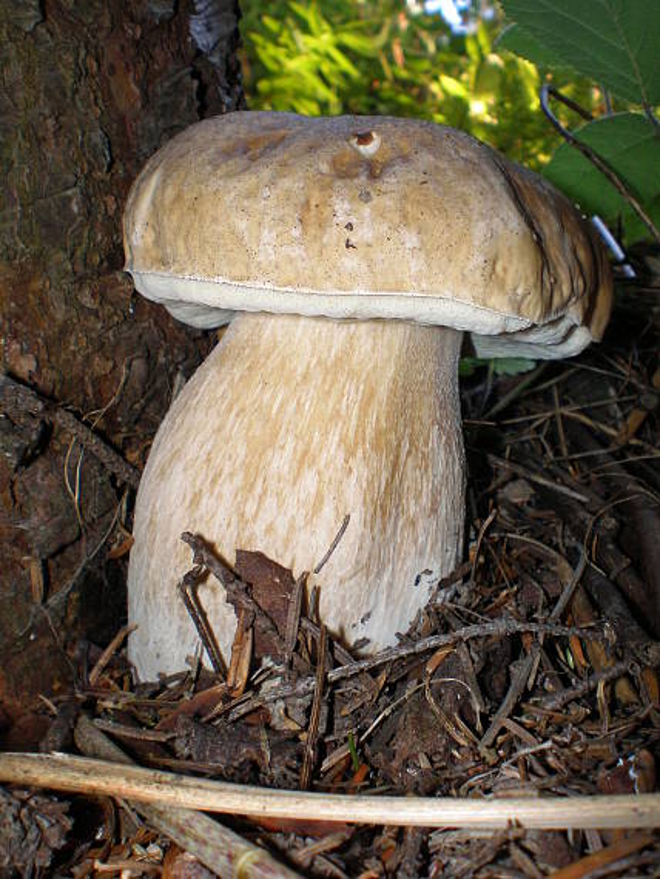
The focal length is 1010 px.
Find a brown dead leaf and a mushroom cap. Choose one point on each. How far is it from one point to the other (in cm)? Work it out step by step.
Brown dead leaf: at (267, 594), depth ≈ 25.8 cm
Mushroom cap: at (366, 232), depth ≈ 22.4 cm
Difference across the image ≈ 8.9 cm
Depth difference = 25.8 − 22.4 = 3.4 cm
Distance = √(difference across the image² + depth difference²) = √(8.9² + 3.4²) = 9.5 cm
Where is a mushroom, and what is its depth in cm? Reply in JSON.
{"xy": [333, 353], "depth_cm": 26.4}
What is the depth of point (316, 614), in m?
0.262
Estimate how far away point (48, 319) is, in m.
0.274
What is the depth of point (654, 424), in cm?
36.5
